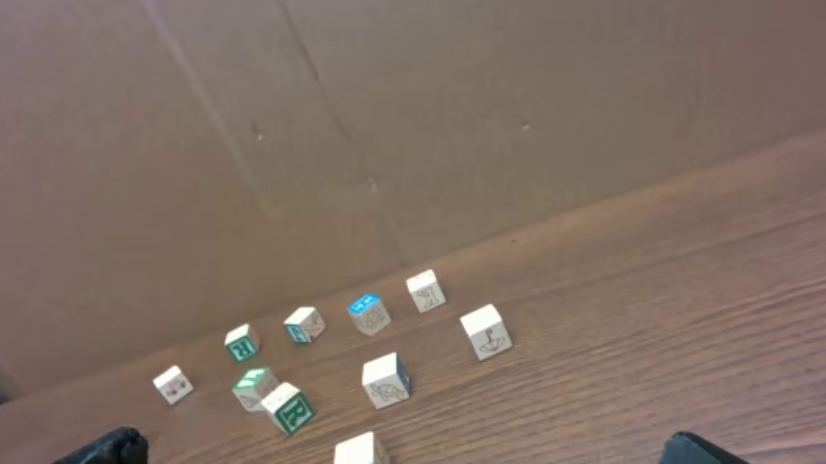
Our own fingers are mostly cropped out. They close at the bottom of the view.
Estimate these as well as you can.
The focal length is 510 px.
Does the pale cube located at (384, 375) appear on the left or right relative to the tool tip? left
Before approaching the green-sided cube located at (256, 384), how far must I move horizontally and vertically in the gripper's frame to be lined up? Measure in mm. left: 156 mm, then down: 228 mm
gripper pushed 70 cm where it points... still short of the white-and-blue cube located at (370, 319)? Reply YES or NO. NO
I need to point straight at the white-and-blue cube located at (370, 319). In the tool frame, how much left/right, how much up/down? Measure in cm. left: 5.1 cm, then down: 19.2 cm
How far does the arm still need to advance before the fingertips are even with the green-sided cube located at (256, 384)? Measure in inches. 12.8 in
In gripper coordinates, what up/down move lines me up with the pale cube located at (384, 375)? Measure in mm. down: 173 mm
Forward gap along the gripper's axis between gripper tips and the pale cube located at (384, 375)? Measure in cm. 26.5 cm
